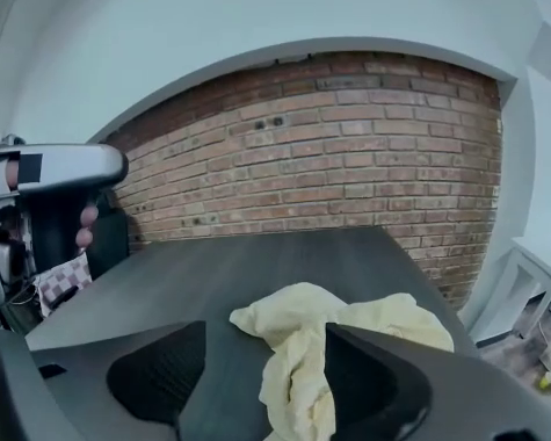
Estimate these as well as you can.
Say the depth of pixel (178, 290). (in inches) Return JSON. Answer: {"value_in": 16.6}
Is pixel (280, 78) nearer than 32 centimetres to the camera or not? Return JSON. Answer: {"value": false}
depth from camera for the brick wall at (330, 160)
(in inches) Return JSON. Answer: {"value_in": 24.5}
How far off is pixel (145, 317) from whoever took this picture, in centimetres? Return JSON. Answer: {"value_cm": 32.3}
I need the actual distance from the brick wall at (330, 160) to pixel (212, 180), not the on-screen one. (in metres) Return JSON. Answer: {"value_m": 0.472}
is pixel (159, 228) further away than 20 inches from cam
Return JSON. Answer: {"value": true}
